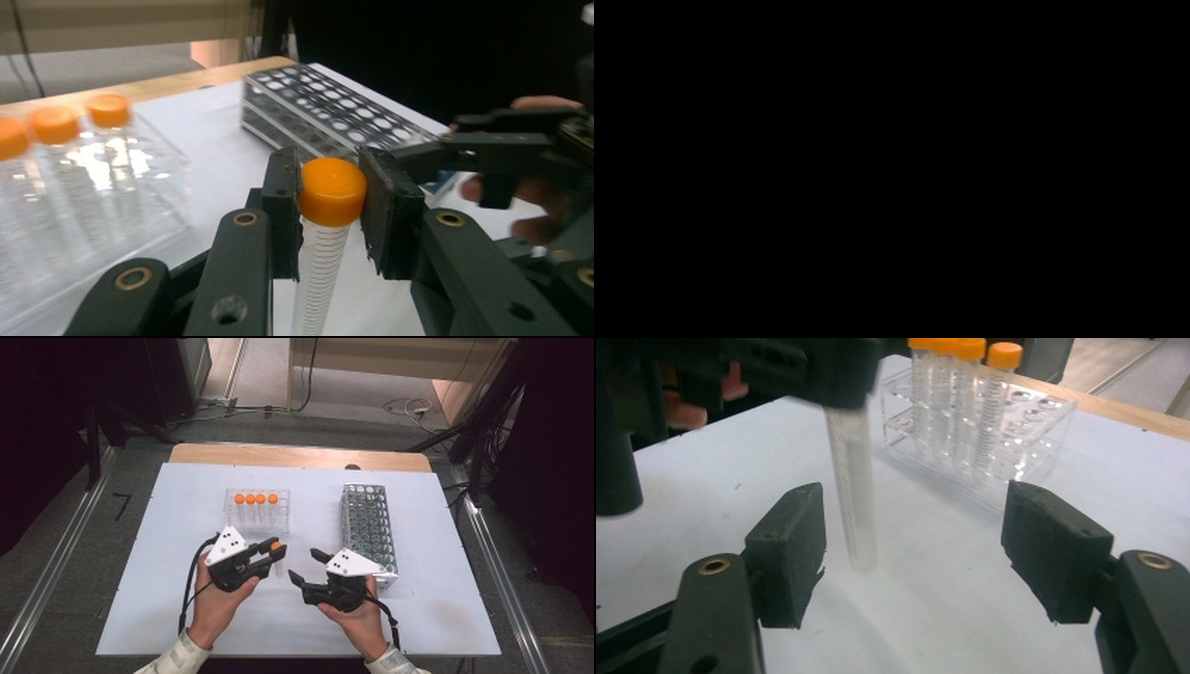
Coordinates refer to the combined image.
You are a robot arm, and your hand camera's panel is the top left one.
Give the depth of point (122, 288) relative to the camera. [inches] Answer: 2.2 inches
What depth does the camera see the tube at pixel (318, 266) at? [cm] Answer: 10.3 centimeters
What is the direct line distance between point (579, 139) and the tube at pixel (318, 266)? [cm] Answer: 13.8 centimeters
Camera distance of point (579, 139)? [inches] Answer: 5.5 inches
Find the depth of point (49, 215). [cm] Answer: 17.1 centimeters
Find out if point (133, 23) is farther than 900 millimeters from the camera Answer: yep
